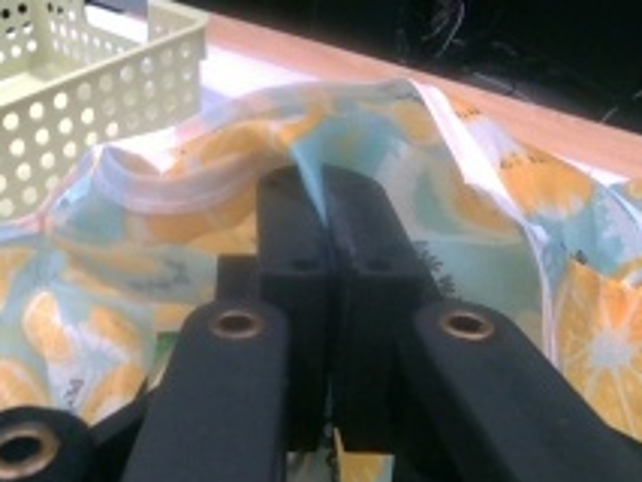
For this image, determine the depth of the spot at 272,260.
8.5cm
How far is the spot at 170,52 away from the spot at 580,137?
30.2cm
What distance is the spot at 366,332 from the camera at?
8.1cm
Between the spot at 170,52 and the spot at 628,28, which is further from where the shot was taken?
The spot at 628,28
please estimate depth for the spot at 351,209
9.7cm
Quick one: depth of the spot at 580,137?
49.3cm
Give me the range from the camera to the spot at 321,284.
8.2cm
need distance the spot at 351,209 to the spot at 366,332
2.2cm
